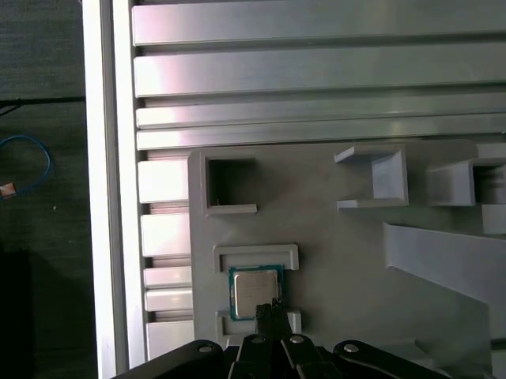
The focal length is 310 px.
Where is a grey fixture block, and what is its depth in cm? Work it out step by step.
Location: (464, 183)
Endpoints: (466, 160), (466, 205)
Size in pixels = 205 - 160 = 45 px
Real size ≈ 2.8 cm
Distance = focal length * real size / size in pixels = 310 * 2.8 / 45 = 19.3 cm
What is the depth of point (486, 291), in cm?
13.7
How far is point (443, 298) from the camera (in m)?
0.230
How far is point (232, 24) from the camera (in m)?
0.238
